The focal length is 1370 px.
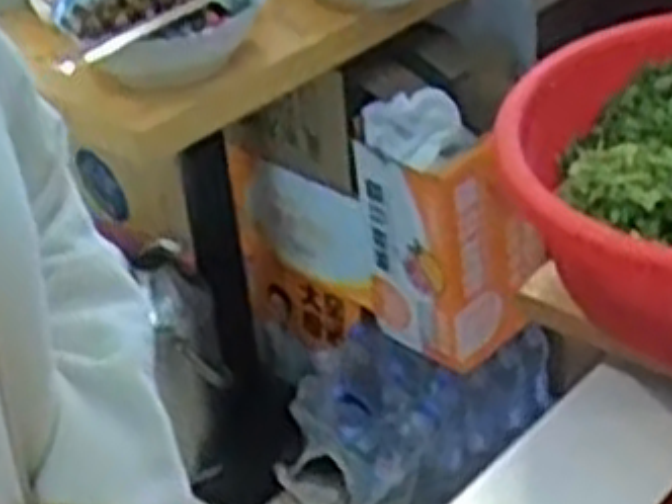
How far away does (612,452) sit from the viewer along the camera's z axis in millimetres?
802

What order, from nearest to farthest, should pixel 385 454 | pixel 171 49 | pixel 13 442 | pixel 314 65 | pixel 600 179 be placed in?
1. pixel 13 442
2. pixel 600 179
3. pixel 171 49
4. pixel 314 65
5. pixel 385 454

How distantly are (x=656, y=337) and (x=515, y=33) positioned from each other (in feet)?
2.48

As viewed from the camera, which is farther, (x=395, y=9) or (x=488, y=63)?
(x=488, y=63)

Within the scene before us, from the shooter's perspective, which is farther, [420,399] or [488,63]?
[420,399]

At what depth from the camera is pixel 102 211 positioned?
72.69 inches

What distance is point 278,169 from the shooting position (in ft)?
5.47

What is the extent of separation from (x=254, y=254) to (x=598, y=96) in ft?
3.37

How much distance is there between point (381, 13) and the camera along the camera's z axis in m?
1.34

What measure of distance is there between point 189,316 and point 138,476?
970 mm

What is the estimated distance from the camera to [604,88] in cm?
82.4

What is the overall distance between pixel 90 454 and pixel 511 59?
872 millimetres

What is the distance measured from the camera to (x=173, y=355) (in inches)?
67.02

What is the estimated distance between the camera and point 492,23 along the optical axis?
4.795ft

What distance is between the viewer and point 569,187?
790 mm

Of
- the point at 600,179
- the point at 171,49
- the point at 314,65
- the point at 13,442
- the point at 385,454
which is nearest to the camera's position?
the point at 13,442

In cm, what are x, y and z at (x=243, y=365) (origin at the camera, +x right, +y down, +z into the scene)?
(-11.7, 14.4, 175.3)

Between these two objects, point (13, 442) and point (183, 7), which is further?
point (183, 7)

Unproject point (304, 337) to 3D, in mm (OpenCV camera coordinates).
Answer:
(-42, 115, 1854)

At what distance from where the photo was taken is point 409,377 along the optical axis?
1.69 m

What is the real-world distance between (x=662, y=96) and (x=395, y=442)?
2.888 feet

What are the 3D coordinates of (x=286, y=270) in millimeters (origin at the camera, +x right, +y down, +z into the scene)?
(-65, 24, 1790)

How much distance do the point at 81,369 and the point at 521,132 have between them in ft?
0.90
